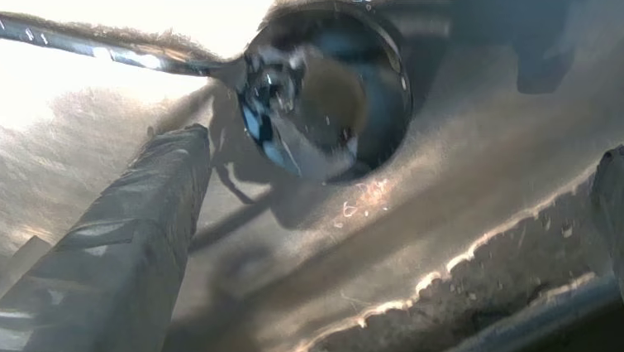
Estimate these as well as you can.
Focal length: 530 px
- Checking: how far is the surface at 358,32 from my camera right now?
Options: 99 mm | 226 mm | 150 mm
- 150 mm
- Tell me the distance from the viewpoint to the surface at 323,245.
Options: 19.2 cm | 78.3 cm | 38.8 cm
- 19.2 cm
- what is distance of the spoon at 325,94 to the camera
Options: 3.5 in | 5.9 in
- 5.9 in
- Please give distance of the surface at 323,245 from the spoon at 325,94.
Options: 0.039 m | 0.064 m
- 0.064 m
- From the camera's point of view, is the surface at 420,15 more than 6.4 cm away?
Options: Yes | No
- Yes
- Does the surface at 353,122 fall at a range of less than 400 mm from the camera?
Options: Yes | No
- Yes
